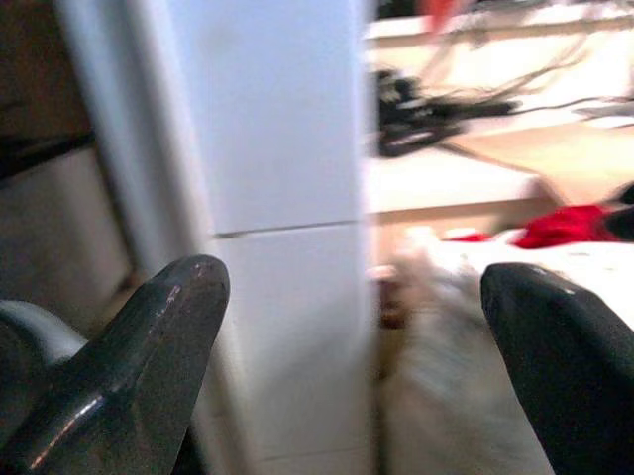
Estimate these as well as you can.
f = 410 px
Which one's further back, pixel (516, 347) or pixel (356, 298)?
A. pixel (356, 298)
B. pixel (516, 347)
A
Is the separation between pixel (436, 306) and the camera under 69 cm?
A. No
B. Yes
B
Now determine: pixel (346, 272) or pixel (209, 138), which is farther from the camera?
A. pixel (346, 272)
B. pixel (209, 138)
A
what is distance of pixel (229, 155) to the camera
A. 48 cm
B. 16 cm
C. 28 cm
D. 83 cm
C
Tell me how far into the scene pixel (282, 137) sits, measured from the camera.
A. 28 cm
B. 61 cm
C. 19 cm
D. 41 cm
A
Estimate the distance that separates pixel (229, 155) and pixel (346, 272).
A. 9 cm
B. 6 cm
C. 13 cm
C
